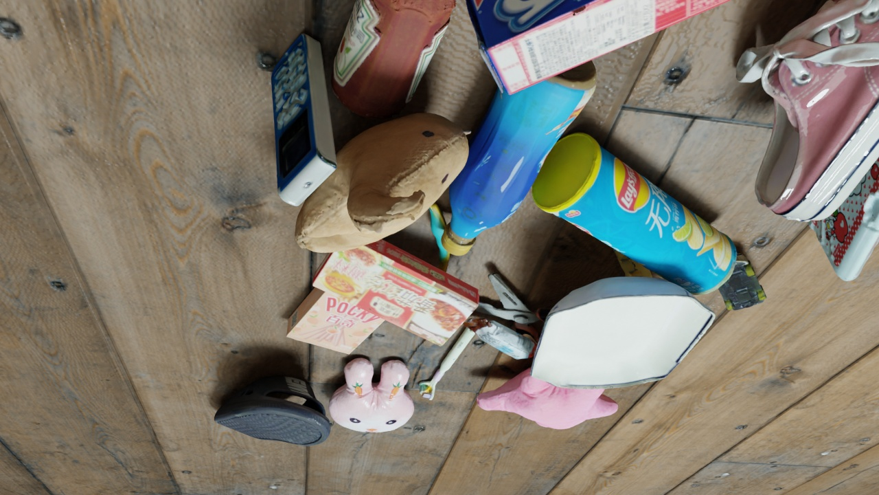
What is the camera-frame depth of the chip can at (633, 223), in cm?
57.2
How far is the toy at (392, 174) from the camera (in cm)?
45.3
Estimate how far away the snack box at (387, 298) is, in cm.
63.2
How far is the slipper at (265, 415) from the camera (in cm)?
87.1
